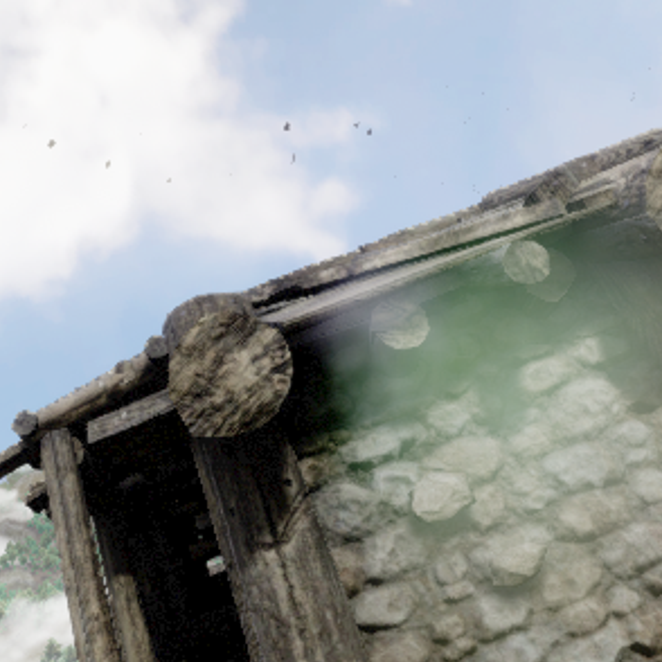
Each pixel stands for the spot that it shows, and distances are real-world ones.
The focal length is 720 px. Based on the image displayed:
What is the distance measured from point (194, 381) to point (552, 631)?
6.61ft

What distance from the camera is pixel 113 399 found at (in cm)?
933

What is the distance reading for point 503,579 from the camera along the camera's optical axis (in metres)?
3.52

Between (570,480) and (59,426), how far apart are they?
23.2ft

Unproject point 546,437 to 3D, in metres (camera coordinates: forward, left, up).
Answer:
(3.95, -1.14, -0.56)

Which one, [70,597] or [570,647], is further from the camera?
[70,597]

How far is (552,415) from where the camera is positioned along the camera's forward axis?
4.01m

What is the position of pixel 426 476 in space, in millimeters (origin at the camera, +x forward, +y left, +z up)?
(3734, -475, -720)

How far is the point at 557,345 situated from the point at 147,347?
20.7 ft

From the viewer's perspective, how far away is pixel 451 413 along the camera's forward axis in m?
4.01

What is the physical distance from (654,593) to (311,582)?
5.33 feet

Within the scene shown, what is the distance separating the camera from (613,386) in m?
4.09

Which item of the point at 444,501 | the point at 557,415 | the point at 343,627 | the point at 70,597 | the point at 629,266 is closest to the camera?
the point at 343,627

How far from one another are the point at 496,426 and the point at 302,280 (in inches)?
80.1

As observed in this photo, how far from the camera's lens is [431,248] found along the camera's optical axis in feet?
14.8

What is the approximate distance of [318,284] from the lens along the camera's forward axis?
5272 millimetres

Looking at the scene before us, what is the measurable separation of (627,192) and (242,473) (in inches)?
98.0

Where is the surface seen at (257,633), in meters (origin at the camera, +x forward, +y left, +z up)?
(3.39, 0.34, -1.37)

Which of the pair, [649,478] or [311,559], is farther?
[649,478]

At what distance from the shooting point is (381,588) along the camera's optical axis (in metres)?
3.57

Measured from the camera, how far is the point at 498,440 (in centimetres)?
395

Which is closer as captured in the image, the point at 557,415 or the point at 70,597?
the point at 557,415

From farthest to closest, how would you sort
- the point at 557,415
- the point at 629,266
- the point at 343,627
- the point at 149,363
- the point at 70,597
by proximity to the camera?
the point at 149,363 > the point at 70,597 > the point at 629,266 > the point at 557,415 > the point at 343,627
